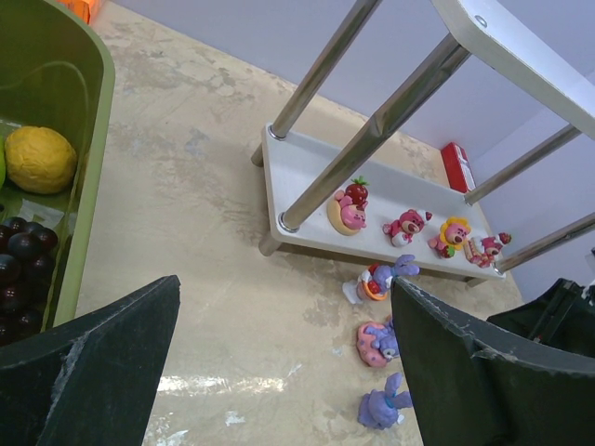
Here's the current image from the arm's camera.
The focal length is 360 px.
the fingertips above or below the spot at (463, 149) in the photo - below
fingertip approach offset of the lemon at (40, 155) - 18 centimeters
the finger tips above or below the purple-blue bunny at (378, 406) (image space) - above
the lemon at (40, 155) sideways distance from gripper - 22 centimeters left
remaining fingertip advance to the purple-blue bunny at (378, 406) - 4 centimeters
